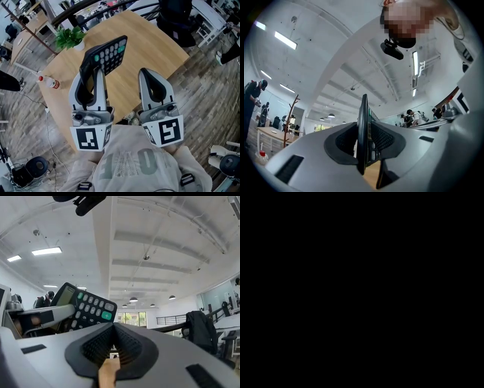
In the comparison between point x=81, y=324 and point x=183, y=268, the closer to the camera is point x=81, y=324.
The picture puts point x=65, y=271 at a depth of 13 feet.
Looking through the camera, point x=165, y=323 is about 22 feet away.
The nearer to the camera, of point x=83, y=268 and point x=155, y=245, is point x=155, y=245.
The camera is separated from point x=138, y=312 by 26 feet.
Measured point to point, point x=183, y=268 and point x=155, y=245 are 10 feet apart.
